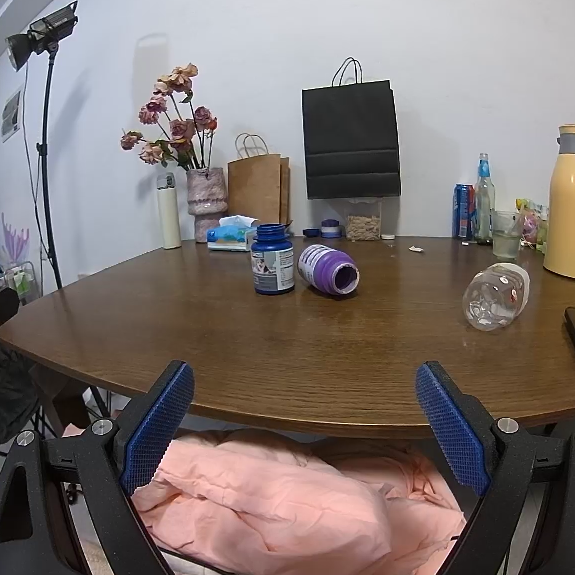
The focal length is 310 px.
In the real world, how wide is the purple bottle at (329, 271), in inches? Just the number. 2.4
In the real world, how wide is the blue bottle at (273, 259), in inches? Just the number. 2.5
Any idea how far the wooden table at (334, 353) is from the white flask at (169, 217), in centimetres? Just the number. 76.7
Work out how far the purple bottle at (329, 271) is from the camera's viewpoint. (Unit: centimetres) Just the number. 40.4
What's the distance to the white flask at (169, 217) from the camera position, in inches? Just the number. 33.9
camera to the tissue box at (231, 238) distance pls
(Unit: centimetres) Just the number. 76.4
